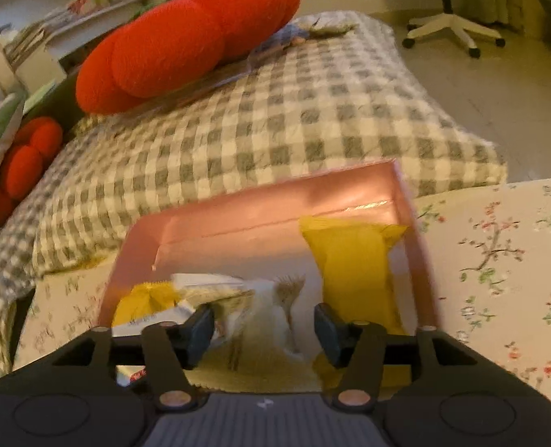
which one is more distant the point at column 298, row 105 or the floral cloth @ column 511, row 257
The point at column 298, row 105
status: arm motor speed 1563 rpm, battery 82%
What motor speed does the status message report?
1563 rpm
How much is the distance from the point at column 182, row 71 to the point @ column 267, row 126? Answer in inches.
5.4 in
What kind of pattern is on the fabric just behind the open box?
A beige and cream check
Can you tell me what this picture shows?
A black gripper reaches over an open reddish box holding yellow and pale crinkled packets, with patterned fabric around it and rounded red objects behind.
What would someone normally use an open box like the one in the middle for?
It is used for holding and storing small items.
